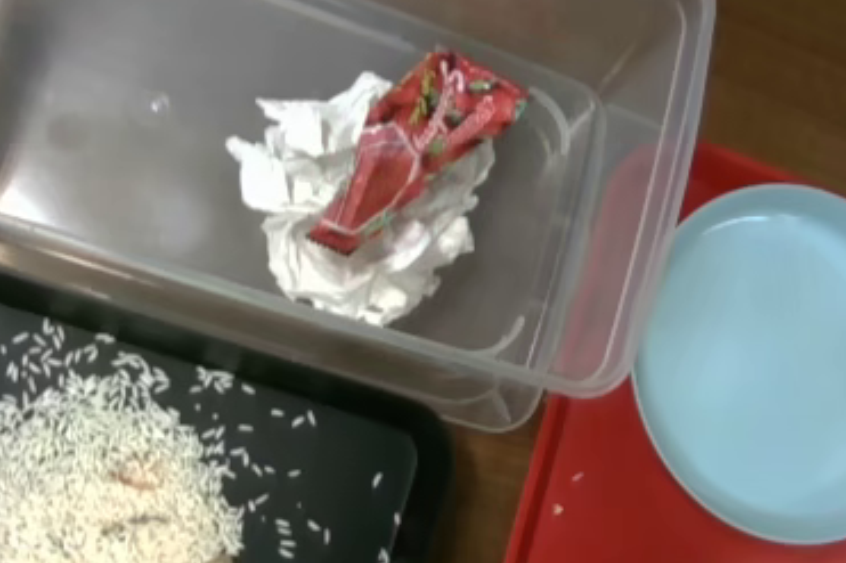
To reach the black tray at (343, 431), which vertical direction in the picture must the red wrapper travel?
=> Down
Quick check: is the red wrapper more than 9 centimetres wide? Write 1 for yes and 0 for no.
=> 0
